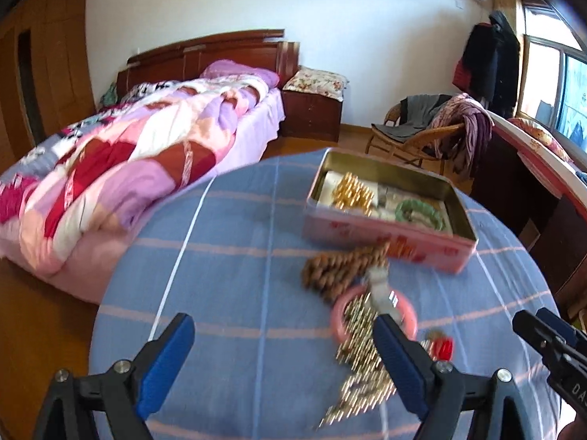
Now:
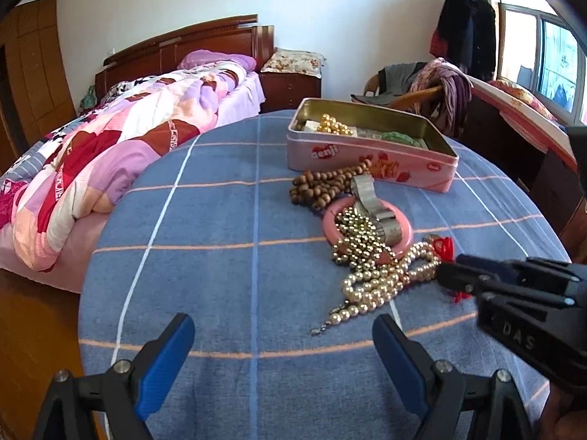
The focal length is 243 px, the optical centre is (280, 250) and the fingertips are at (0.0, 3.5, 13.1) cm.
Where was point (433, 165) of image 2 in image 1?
[450, 249]
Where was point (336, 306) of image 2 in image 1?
[332, 405]
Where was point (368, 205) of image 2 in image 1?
[379, 299]
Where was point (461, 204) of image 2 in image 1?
[471, 286]
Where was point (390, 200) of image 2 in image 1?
[401, 287]
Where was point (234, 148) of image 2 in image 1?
[249, 204]
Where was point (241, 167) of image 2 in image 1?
[255, 231]
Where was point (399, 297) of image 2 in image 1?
[391, 398]
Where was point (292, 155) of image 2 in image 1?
[308, 227]
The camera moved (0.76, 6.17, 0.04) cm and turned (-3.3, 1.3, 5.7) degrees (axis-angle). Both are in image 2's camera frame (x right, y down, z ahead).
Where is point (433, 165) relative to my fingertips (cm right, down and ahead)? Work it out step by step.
Same point in image 1: (450, 249)
Lens distortion: too large to triangulate
Depth by eye ≈ 21.3 cm
Right of the camera ≈ 16.5 cm
Down from the camera ≈ -9.3 cm
Offset = (right, down, depth) − fingertips = (16.5, -9.3, 21.3) − (0.0, 3.5, 13.1) = (16.5, -12.8, 8.2) cm
Is that point where the fingertips would close? no
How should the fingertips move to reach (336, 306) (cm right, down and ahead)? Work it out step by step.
Same point in image 1: (332, 405)
Lens distortion: too large to triangulate
Depth by eye ≈ 15.2 cm
Right of the camera = (x − centre x) × depth ÷ focal length = (336 − 280) × 15.2 ÷ 243 = 3.5 cm
Down from the camera = (y − centre y) × depth ÷ focal length = (306 − 250) × 15.2 ÷ 243 = 3.5 cm
Offset = (right, down, depth) − fingertips = (3.5, 3.5, 15.2) − (0.0, 3.5, 13.1) = (3.5, 0.0, 2.1) cm
Is that point where the fingertips would close? no
